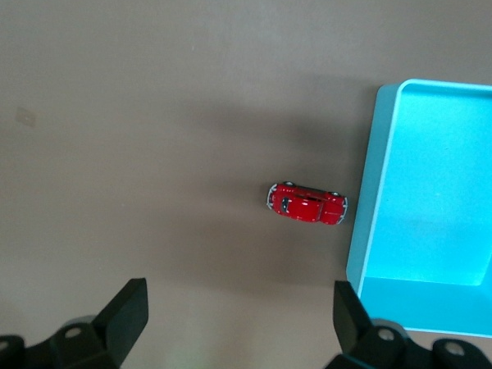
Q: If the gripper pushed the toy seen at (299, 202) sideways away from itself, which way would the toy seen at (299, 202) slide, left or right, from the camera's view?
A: right
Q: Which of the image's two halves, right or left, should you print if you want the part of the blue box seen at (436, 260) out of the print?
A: left
